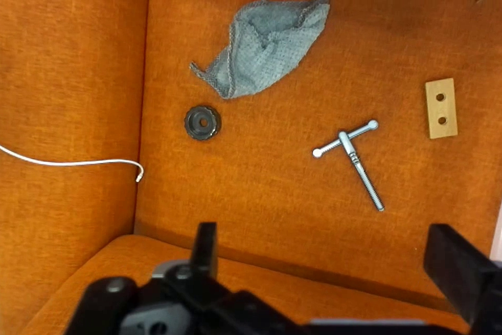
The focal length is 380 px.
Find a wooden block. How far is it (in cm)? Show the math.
Location: (442, 110)
Endpoints: (439, 80), (444, 137)
Apparent size = √((444 - 439)² + (137 - 80)²) = 57 px
True size ≈ 8.8 cm
Distance = focal length × true size / apparent size = 380 × 8.8 / 57 = 58.7 cm
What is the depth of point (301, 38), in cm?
61.0
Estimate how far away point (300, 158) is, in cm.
67.8
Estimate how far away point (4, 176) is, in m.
0.640
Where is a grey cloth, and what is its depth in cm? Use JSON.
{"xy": [276, 28], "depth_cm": 63.0}
